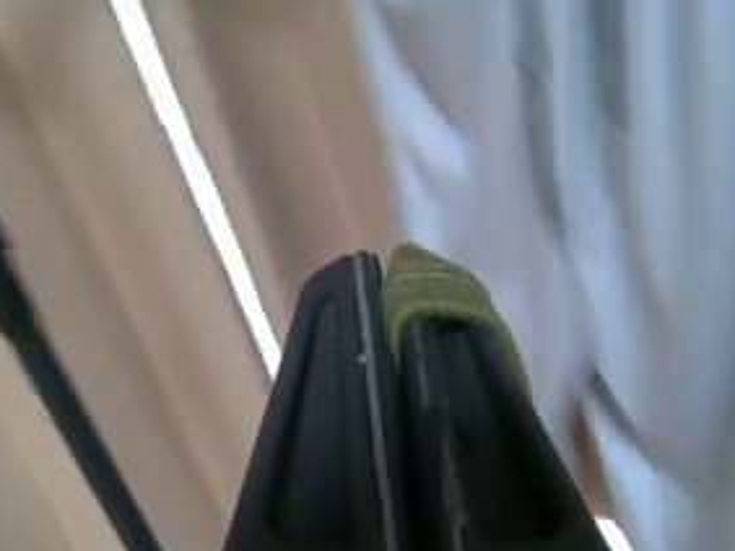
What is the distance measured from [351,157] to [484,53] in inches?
11.82

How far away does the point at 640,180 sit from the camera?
43.2 centimetres

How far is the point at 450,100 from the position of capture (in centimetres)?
59.6

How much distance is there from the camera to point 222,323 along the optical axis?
77.8cm

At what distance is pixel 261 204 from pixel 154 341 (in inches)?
6.35

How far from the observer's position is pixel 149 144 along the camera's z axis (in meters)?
0.69

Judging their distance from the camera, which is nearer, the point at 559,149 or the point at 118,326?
the point at 559,149

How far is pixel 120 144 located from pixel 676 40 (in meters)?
0.45

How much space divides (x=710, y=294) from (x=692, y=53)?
125mm

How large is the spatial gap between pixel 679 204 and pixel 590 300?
11.7cm

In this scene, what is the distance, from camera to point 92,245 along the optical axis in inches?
28.15

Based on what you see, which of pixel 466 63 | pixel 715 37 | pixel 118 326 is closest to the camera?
pixel 715 37

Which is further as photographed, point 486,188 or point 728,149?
point 486,188

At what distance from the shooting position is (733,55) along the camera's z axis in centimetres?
35.2

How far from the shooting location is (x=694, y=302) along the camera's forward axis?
44.2cm

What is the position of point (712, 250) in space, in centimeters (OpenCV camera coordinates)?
(16.4, -1.1, 41.5)

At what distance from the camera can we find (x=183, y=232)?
28.63 inches

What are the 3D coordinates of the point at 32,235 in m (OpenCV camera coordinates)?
(-0.282, -0.034, 0.700)

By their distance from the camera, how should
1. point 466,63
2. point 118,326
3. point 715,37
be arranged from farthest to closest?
point 118,326
point 466,63
point 715,37

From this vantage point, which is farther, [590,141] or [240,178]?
[240,178]

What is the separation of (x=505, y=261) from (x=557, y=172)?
0.409 feet

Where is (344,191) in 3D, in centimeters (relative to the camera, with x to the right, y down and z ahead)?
(-2.4, -8.1, 82.1)

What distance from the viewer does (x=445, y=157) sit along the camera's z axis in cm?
64.7
